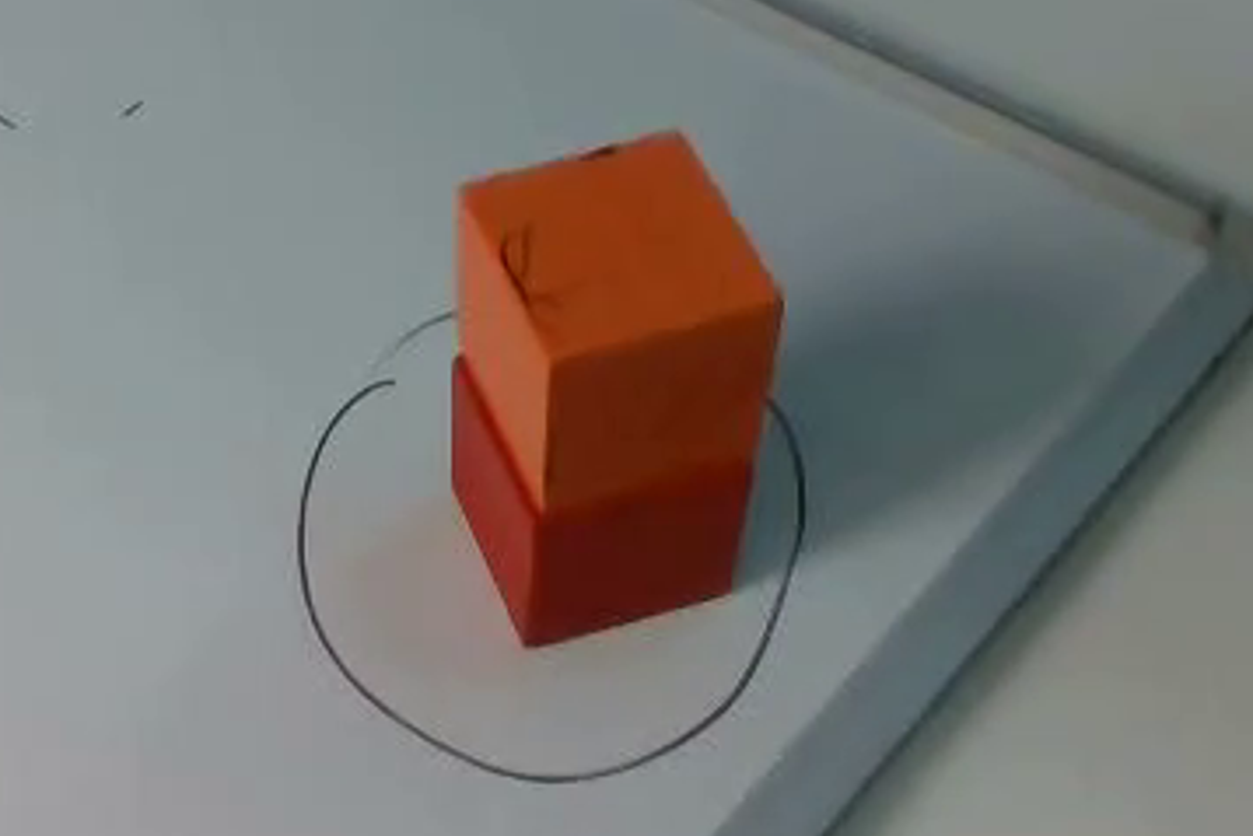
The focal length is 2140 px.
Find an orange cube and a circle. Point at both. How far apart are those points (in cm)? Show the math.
Orange cube: at (617, 295), depth: about 41.4 cm
Circle: at (400, 596), depth: about 49.3 cm
Gap across the image: about 7.7 cm
Depth gap = 49.3 - 41.4 = 7.9 cm
Distance = sqrt(gap across the image^2 + depth gap^2) = sqrt(7.7^2 + 7.9^2) = 11.0 cm
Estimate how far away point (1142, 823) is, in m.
0.459
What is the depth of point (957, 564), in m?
0.498
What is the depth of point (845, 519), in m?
0.506
